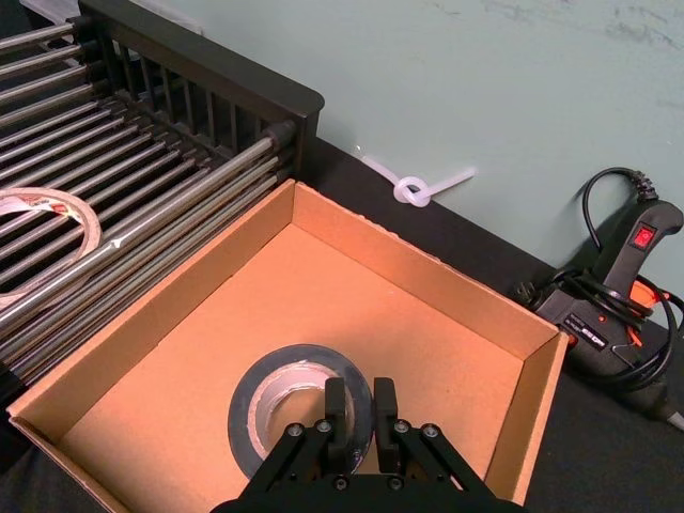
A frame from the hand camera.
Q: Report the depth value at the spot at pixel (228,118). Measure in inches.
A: approx. 12.3 inches
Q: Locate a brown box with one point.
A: (419,310)
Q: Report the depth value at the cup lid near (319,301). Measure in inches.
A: not in the image
